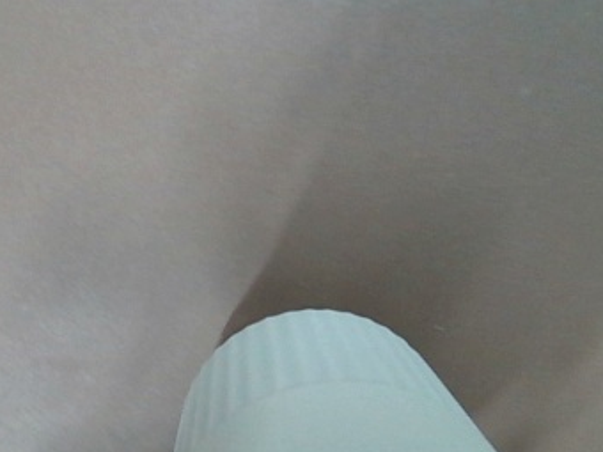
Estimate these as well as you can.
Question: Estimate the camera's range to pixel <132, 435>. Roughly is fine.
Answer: Depth: 0.22 m.

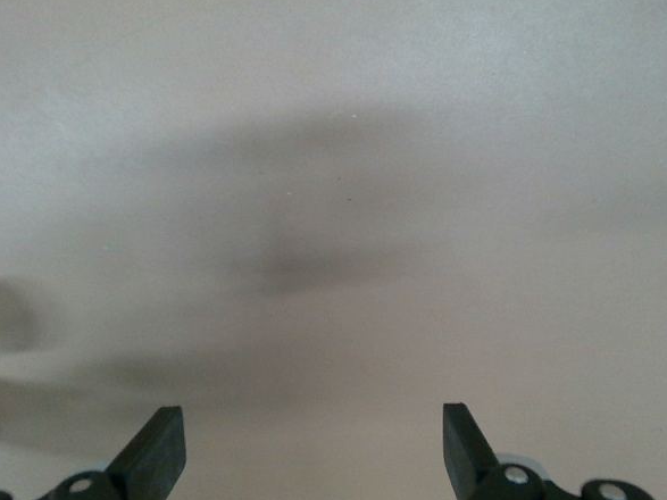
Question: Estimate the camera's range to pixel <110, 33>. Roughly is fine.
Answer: Depth: 0.35 m.

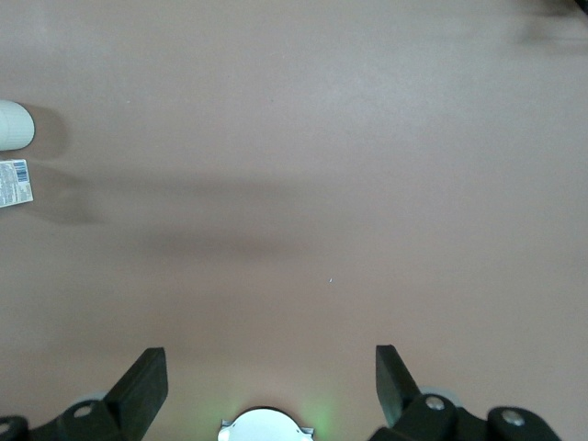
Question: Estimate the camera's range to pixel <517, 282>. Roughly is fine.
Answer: Depth: 0.61 m.

